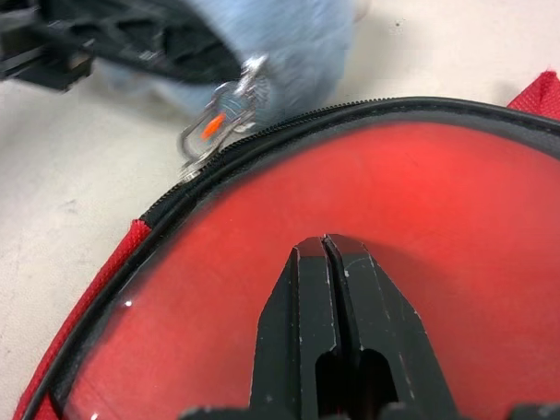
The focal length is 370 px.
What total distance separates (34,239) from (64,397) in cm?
7.7

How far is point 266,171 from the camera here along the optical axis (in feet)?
0.383

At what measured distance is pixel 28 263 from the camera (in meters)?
0.146

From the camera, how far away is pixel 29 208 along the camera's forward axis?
158 millimetres

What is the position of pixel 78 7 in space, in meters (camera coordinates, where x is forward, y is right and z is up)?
(0.103, -0.057, 0.058)

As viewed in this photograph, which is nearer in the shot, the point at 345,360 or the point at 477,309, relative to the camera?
the point at 345,360

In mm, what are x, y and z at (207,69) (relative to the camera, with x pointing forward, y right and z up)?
(109, -22, 42)

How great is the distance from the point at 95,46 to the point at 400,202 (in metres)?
0.103

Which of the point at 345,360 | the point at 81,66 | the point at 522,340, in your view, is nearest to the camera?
the point at 345,360

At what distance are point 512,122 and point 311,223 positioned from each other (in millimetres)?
74

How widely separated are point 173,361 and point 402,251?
0.070m

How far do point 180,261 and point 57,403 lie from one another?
0.051m

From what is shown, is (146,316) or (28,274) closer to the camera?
(146,316)

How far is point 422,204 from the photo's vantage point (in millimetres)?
109

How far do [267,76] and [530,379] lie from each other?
10.6cm

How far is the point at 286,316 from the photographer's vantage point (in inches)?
2.68

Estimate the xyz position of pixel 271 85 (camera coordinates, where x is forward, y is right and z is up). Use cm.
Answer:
(11.6, -0.3, 4.0)

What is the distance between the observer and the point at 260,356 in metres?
0.061

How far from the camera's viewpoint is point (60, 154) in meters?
0.168

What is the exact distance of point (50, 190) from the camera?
6.31 inches

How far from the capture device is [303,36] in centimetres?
10.9

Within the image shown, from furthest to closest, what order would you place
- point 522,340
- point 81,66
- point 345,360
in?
point 81,66, point 522,340, point 345,360
